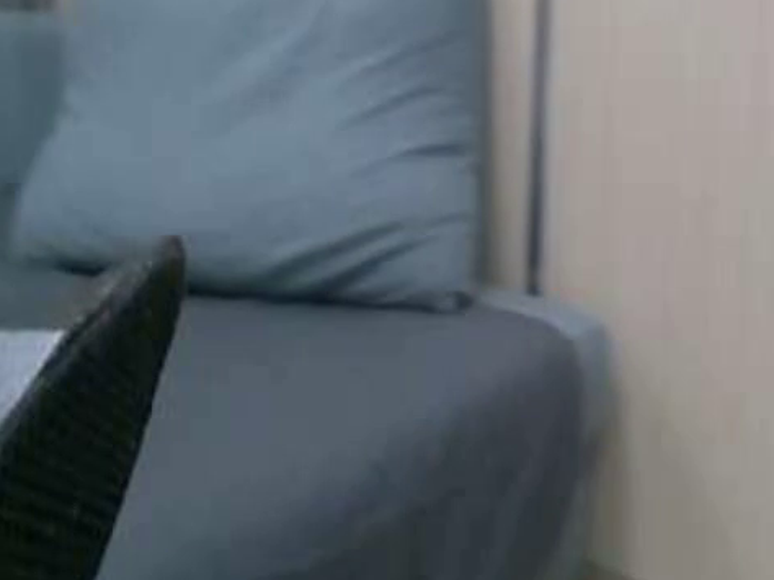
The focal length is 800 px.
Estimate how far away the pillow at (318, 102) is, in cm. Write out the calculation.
Real span ≈ 59.5 cm
Edges: (64, 93), (482, 109)
Span in pixels = √((482 - 64)² + (109 - 93)²) = 418 px
Depth = focal length × real span / span in pixels = 800 × 59.5 / 418 = 113.9 cm
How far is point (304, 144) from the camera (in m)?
1.01
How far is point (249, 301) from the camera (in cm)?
97.8
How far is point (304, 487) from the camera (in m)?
0.59
